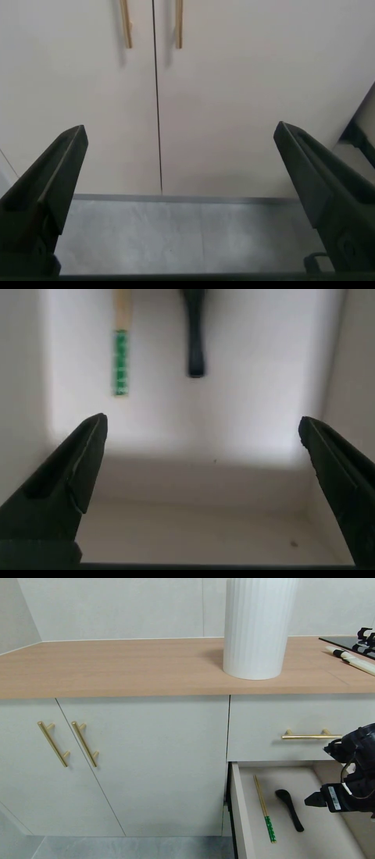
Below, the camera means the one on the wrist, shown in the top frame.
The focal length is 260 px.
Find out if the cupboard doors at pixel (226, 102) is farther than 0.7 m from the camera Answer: nope
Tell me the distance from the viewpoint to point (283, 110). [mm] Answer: 543 mm
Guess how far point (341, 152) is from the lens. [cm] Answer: 64.0 cm
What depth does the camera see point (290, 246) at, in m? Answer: 0.781 m
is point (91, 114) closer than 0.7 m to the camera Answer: yep
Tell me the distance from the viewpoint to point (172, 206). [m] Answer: 0.877 m
